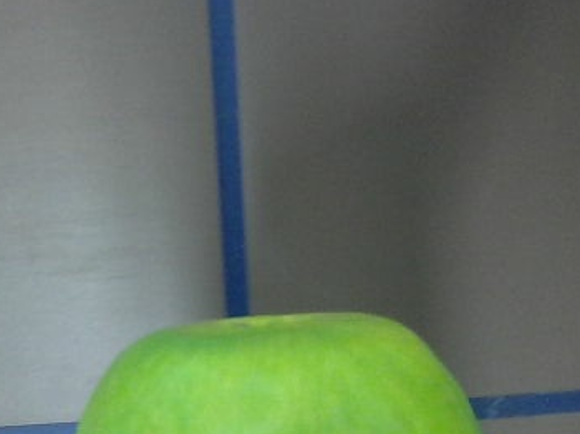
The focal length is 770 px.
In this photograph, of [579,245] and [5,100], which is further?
[579,245]

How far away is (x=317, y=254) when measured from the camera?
0.330 meters

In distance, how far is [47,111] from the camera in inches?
12.33

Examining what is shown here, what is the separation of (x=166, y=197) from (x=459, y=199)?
123 mm

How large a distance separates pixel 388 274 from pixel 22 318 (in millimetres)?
161

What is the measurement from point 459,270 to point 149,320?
0.135 meters

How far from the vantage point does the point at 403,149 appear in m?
0.324

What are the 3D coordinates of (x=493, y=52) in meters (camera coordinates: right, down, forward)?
(0.080, -0.066, 0.318)

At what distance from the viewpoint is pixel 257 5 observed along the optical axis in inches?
12.21

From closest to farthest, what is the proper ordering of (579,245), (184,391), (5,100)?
(184,391) < (5,100) < (579,245)

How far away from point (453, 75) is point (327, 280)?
0.323 feet

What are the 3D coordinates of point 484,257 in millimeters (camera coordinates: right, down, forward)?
(82, 17, 333)

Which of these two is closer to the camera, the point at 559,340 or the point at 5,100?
the point at 5,100

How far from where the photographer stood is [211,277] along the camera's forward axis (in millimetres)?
329

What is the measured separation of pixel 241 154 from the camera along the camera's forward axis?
321 mm

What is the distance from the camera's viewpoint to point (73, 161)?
0.317 meters

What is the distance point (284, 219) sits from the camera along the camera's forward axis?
32.6 cm

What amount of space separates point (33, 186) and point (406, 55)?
6.42 inches

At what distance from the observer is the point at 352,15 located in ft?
1.027

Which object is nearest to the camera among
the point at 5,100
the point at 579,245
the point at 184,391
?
the point at 184,391

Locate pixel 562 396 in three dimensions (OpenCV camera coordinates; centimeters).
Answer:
(11.9, 7.9, 34.5)

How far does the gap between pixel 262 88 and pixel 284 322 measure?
186 mm
